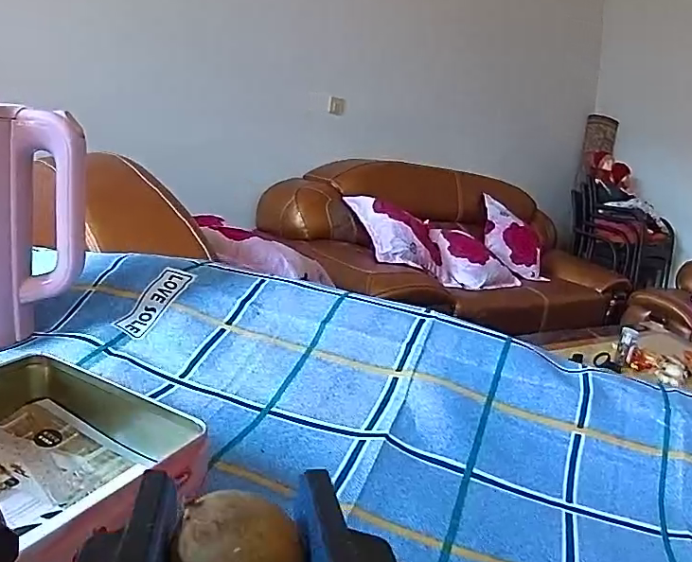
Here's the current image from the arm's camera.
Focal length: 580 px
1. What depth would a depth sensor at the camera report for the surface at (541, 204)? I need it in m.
4.07 m.
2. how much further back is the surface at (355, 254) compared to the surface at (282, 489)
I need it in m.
2.09 m.
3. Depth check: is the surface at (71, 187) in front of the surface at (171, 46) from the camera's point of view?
Yes.
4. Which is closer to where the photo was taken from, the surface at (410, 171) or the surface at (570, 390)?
The surface at (570, 390).
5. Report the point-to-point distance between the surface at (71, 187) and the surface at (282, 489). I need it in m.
0.29 m.
